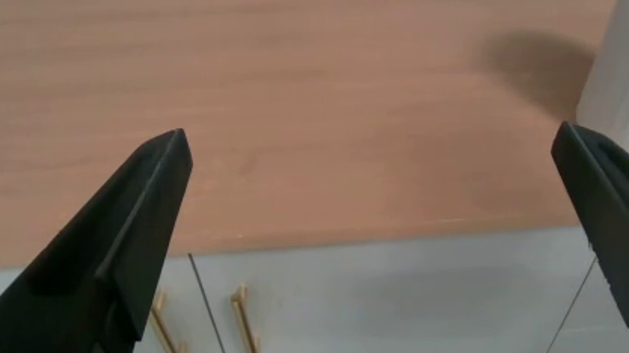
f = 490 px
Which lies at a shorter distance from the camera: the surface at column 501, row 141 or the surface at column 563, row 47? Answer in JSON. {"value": "surface at column 501, row 141"}
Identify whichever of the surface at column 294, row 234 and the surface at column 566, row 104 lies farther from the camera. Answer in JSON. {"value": "surface at column 566, row 104"}
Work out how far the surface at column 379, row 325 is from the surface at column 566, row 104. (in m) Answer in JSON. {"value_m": 0.33}
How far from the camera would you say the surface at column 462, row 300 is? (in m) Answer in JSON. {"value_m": 0.53}
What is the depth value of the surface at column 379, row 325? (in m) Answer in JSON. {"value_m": 0.55}
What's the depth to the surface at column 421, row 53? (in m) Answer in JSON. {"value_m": 0.64}
